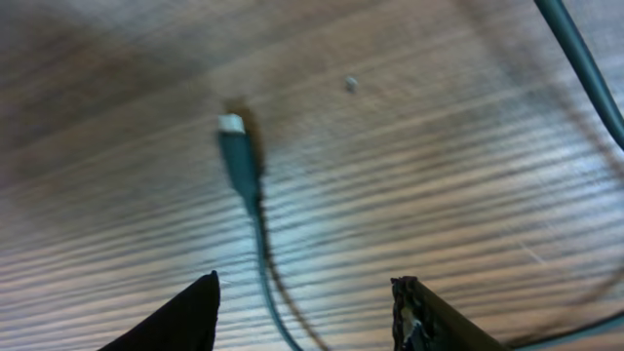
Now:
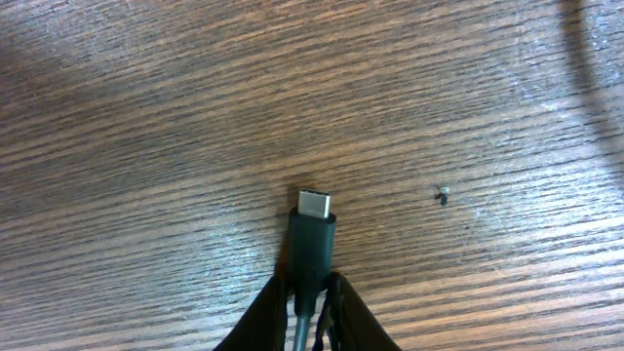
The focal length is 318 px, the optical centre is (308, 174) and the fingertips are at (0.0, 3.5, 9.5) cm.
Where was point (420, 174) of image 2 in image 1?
[330, 68]
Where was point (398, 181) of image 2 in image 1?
[313, 77]
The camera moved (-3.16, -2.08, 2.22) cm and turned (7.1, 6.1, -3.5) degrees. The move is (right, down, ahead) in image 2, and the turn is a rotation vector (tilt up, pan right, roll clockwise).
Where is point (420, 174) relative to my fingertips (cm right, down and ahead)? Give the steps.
Same point in image 1: (330, 68)
Lens distortion: small
With the camera's turn undone = (330, 68) rotated by (-7.1, -6.1, 3.5) degrees = (301, 111)
Parallax in x = 301 - 420 = -119 px
Pixels from centre = 301 - 308 = -7 px
Depth = (focal length × move right - pixels from centre × move ahead) / parallax = (318 × (-3.16) - (-7) × 2.22) / (-119) = (-1004.88 - (-15.54)) / (-119) = -989.34 / (-119) = 8.3 cm
Right of the camera = (x - centre x) × depth / focal length = (420 - 308) × 8.3 / 318 = 2.9 cm
Down from the camera = (y - centre y) × depth / focal length = (174 - 174) × 8.3 / 318 = 0.0 cm
Offset = (right, down, depth) - fingertips = (2.9, 0.0, 8.3) - (0.0, 3.5, 9.5) = (2.9, -3.5, -1.2) cm
Between the fingers? no
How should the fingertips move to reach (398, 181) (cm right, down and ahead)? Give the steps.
Same point in image 1: (313, 77)
Lens distortion: small
With the camera's turn undone = (313, 77) rotated by (-7.1, -6.1, 3.5) degrees = (284, 118)
Parallax in x = 284 - 398 = -114 px
Pixels from centre = 284 - 308 = -24 px
Depth = (focal length × move right - pixels from centre × move ahead) / parallax = (318 × (-3.16) - (-24) × 2.22) / (-114) = (-1004.88 - (-53.28)) / (-114) = -951.6 / (-114) = 8.3 cm
Right of the camera = (x - centre x) × depth / focal length = (398 - 308) × 8.3 / 318 = 2.3 cm
Down from the camera = (y - centre y) × depth / focal length = (181 - 174) × 8.3 / 318 = 0.2 cm
Offset = (right, down, depth) - fingertips = (2.3, 0.2, 8.3) - (0.0, 3.5, 9.5) = (2.3, -3.3, -1.2) cm
Between the fingers? no
